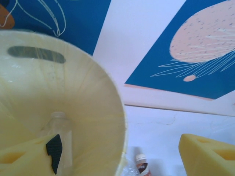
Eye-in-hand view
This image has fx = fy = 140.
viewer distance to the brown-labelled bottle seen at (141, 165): 443 millimetres
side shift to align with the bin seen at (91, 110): Left by 54 millimetres
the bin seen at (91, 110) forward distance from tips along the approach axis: 171 millimetres
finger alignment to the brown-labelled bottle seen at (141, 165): Right by 70 millimetres, down by 336 millimetres
